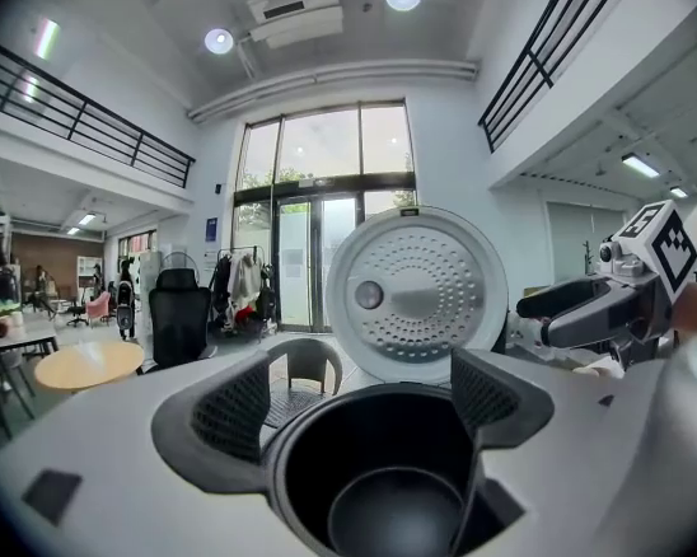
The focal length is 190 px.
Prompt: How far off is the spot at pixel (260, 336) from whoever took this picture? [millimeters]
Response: Around 3068 mm

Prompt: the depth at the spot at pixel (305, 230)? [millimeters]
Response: Around 3399 mm

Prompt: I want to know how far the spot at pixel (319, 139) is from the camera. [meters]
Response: Around 3.306 m

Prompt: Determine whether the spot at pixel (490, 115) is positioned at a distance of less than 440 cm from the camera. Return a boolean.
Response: True

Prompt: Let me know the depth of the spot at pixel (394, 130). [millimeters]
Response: Around 3053 mm

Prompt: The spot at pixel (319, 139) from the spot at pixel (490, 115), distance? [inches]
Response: Around 128.4 in

